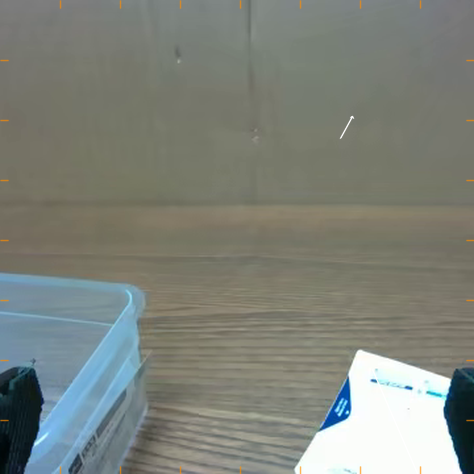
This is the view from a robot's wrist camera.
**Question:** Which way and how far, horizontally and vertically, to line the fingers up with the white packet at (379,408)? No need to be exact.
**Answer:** 3 inches to the right, 5 inches down

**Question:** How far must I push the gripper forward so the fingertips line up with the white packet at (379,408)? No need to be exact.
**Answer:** roughly 5 inches

